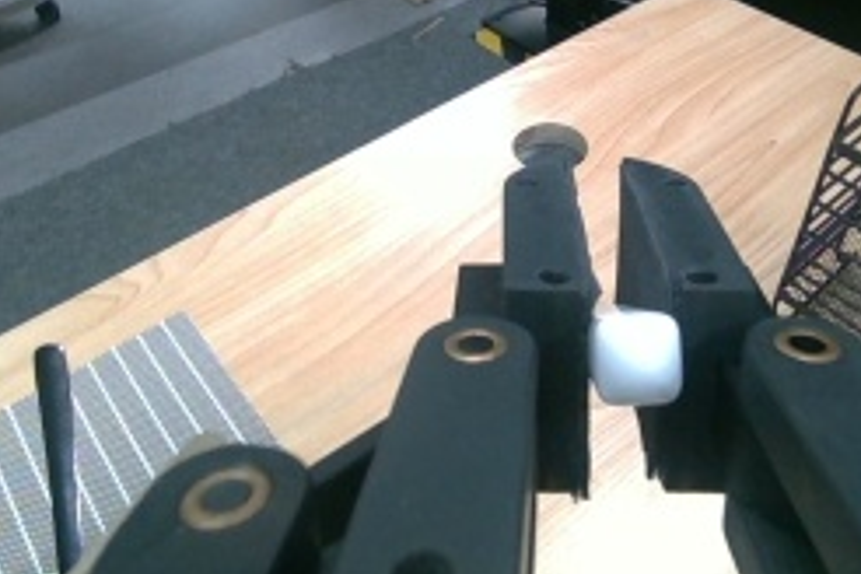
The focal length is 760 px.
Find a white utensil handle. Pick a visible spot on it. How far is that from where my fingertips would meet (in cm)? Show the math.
Where the fingertips would meet: pixel (580, 231), depth ≈ 11.4 cm
White utensil handle: pixel (635, 355), depth ≈ 7.8 cm
Ahead = object depth - fingertip depth = 7.8 - 11.4 = -3.6 cm
Right of the fingertips ≈ 0.3 cm
Down from the fingertips ≈ 1.0 cm
Straight-line distance = sqrt(ahead^2 + right^2 + down^2) = sqrt((-3.6)^2 + 0.3^2 + 1.0^2) = 3.7 cm
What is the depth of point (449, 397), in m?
0.063
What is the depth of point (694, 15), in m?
0.629
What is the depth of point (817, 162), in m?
0.494
